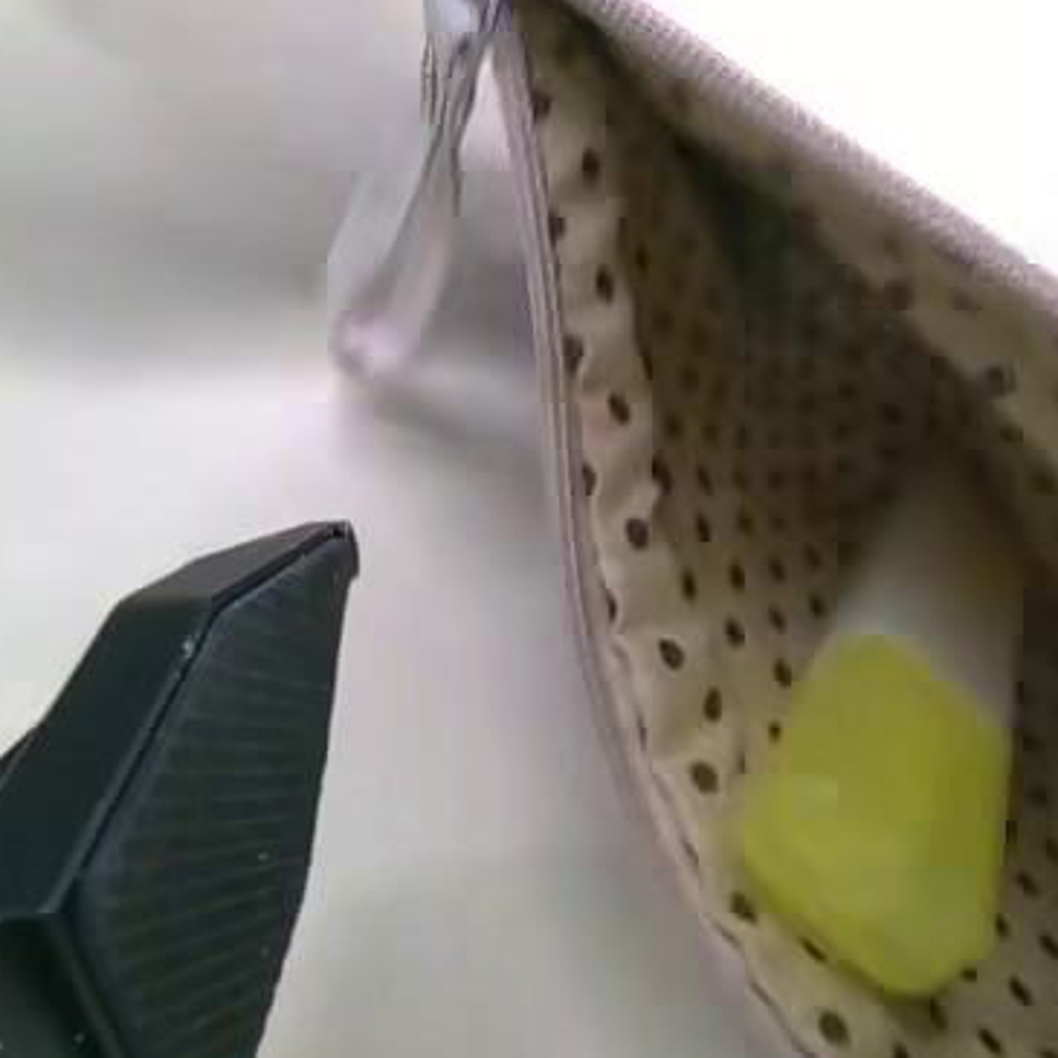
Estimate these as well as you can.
**Find the depth of the yellow highlighter at pixel (873, 813).**
0.13 m.

**Is the yellow highlighter at pixel (873, 813) more than 0.052 m in width?**
No.

